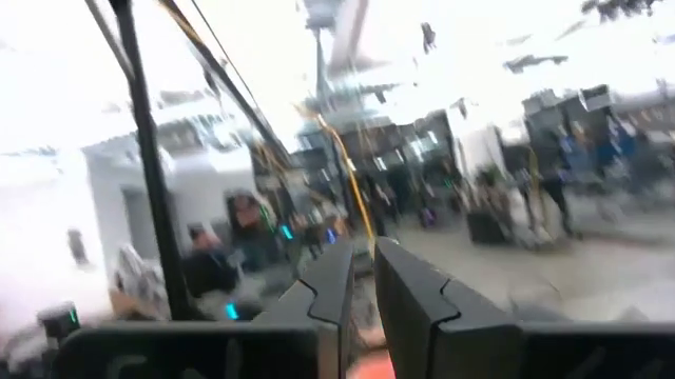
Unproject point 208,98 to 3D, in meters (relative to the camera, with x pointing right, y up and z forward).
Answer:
(-1.547, 1.150, 4.200)

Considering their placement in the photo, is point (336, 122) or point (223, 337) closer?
point (223, 337)

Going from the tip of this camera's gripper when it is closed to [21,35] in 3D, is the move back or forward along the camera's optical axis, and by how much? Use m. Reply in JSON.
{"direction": "forward", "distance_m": 2.544}

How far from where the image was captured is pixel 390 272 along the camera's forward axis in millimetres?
88

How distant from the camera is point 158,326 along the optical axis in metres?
0.037

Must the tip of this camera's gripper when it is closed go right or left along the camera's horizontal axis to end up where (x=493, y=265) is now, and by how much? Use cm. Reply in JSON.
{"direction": "right", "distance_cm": 176.1}

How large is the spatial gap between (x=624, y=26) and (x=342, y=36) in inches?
130.93

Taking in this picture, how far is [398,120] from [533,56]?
1.871m

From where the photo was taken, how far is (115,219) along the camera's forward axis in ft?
13.331

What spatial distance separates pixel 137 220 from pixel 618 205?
5923mm

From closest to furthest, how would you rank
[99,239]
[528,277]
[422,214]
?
1. [528,277]
2. [99,239]
3. [422,214]

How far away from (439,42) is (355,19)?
1.217 m

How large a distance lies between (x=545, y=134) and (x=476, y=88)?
1.065m

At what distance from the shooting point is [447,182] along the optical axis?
4.916 m

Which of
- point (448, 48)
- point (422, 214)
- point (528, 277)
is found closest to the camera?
point (528, 277)

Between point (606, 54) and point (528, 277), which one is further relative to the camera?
point (606, 54)

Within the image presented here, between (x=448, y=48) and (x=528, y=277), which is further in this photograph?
(x=448, y=48)

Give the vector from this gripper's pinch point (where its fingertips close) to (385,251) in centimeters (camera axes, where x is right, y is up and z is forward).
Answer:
(0.3, 0.2, -1.3)

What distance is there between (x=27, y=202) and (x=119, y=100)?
4.546ft

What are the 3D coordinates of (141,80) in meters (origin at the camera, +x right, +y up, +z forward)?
(-0.482, 0.280, 0.855)

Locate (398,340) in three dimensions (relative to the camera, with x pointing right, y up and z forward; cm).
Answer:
(1.6, -3.7, 8.5)

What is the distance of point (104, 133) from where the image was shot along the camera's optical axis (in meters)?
3.663

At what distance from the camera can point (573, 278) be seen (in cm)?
315.6

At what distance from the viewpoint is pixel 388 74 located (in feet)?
15.126

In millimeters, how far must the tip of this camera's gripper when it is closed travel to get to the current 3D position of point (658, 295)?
3546

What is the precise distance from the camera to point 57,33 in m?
2.771

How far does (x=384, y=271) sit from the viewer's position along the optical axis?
0.093 m
